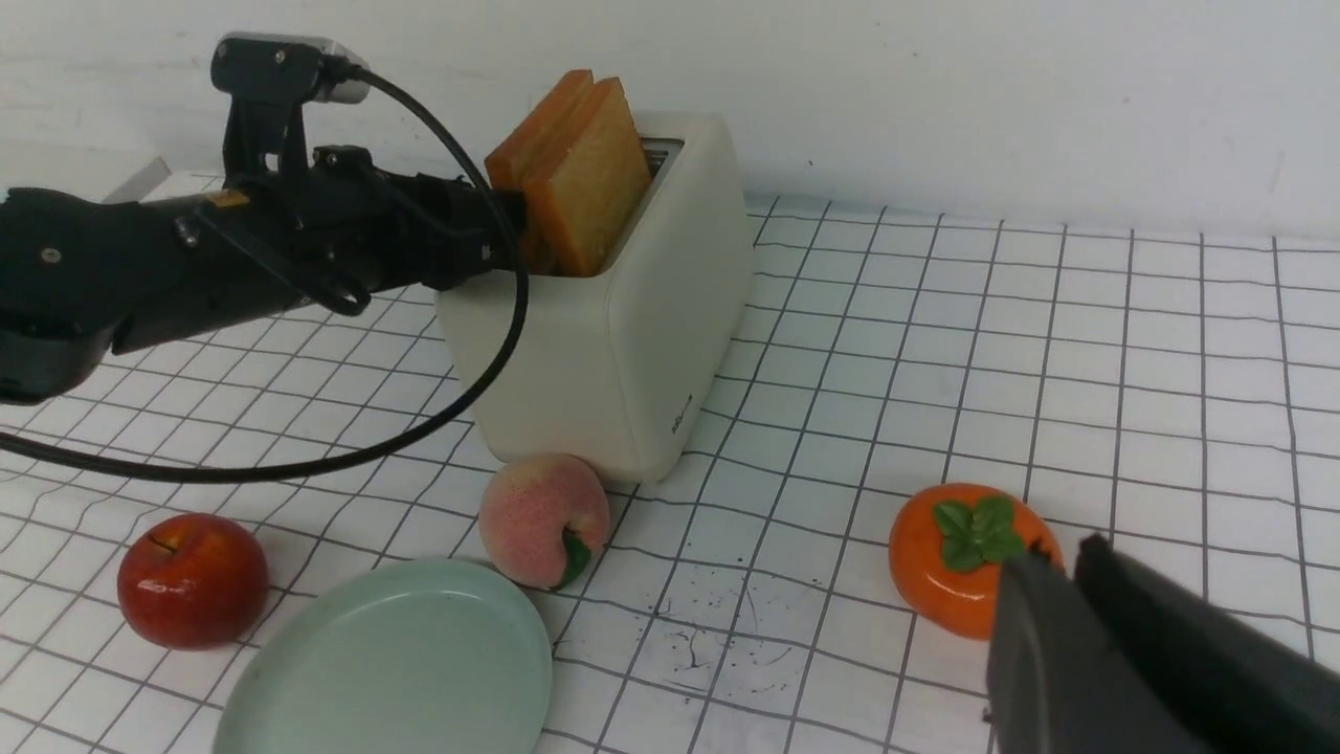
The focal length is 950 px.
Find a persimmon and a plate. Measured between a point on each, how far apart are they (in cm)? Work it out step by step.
Persimmon: at (965, 525), depth ≈ 49.1 cm
Plate: at (406, 668), depth ≈ 55.1 cm
Gap across the image ≈ 31.9 cm
Depth gap = 55.1 - 49.1 = 6.0 cm
Distance = sqrt(gap across the image^2 + depth gap^2) = sqrt(31.9^2 + 6.0^2) = 32.5 cm
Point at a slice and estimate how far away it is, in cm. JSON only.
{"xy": [588, 179], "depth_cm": 53.5}
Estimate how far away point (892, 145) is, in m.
0.756
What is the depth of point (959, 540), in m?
0.486
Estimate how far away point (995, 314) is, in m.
0.682
